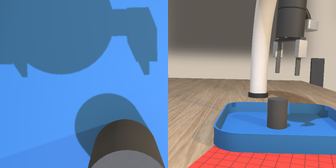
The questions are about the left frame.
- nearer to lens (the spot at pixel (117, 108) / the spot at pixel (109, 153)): The spot at pixel (109, 153).
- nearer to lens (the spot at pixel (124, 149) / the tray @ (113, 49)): The spot at pixel (124, 149).
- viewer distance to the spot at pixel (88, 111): 23.5 cm.
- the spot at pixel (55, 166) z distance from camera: 24.4 cm.
